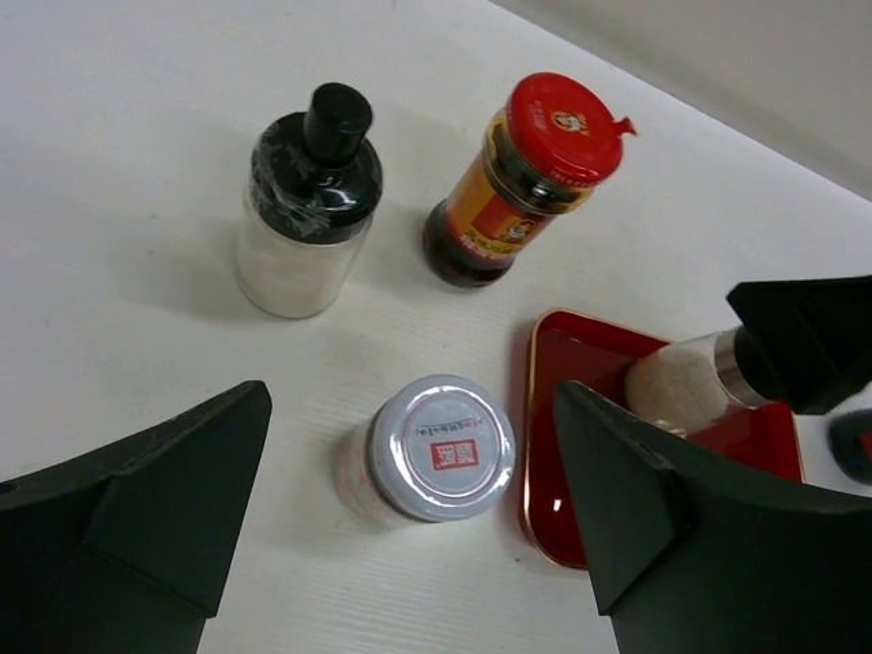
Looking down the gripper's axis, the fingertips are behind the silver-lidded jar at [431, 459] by 1.7 centimetres.
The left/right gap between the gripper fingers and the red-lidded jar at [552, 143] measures 6.5 centimetres to the right.
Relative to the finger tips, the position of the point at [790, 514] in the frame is lower.
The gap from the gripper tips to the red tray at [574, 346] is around 26.0 centimetres.
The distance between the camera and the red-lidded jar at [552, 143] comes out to 25.2 centimetres.
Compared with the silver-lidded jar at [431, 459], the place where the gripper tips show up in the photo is higher.
